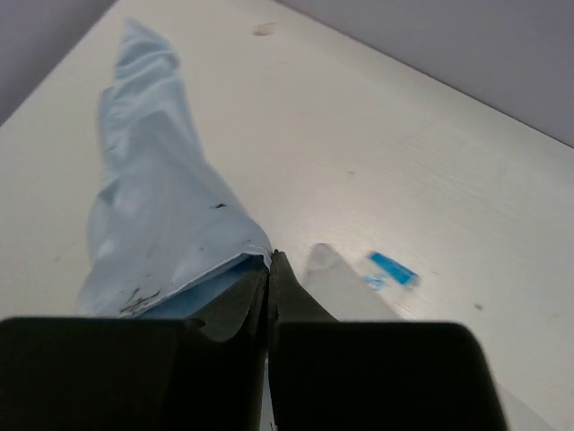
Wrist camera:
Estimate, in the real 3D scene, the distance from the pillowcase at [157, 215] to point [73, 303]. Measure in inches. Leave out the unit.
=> 6.4
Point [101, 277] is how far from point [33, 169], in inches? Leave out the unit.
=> 8.9
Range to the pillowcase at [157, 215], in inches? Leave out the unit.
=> 17.5
